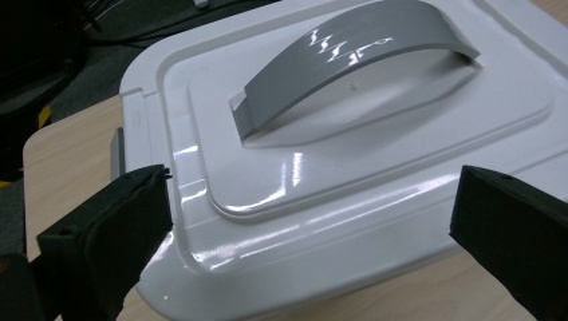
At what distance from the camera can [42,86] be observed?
1340mm

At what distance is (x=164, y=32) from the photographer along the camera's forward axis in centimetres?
145.4

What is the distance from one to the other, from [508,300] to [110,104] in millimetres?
432

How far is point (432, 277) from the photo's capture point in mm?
220

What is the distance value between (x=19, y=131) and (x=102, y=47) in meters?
0.545

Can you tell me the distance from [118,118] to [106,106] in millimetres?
30

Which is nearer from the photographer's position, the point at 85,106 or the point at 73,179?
the point at 73,179

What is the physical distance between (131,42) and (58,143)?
1.348 metres

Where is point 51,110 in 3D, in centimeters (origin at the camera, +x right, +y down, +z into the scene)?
(-102.3, -22.2, 126.8)

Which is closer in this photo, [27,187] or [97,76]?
[27,187]

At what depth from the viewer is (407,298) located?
0.215 meters

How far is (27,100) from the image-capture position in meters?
1.302

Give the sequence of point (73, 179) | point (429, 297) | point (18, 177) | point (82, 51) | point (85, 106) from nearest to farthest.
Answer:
point (429, 297)
point (73, 179)
point (18, 177)
point (85, 106)
point (82, 51)

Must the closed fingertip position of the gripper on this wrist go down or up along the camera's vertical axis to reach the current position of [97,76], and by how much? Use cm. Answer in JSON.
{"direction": "up", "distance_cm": 39.9}

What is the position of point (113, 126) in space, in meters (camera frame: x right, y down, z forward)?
(-0.196, -0.040, 0.332)

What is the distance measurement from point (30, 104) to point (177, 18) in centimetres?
79.0

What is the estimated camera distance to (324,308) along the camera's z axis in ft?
0.711

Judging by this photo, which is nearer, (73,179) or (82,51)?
(73,179)

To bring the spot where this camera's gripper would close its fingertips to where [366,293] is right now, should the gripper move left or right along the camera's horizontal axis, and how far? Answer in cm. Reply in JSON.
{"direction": "right", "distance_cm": 5.3}

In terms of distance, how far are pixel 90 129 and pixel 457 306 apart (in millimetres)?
401

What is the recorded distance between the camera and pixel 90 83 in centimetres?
132.5

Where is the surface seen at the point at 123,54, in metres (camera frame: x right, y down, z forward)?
(-0.779, -0.519, 1.403)

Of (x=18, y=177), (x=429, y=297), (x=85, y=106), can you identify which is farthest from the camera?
(x=85, y=106)

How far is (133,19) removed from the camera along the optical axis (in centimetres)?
154.5

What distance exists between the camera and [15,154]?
3.753ft

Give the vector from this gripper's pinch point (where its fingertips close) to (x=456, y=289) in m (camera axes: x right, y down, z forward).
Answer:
(0.118, 0.089, 0.101)

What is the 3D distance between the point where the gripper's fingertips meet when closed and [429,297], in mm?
169
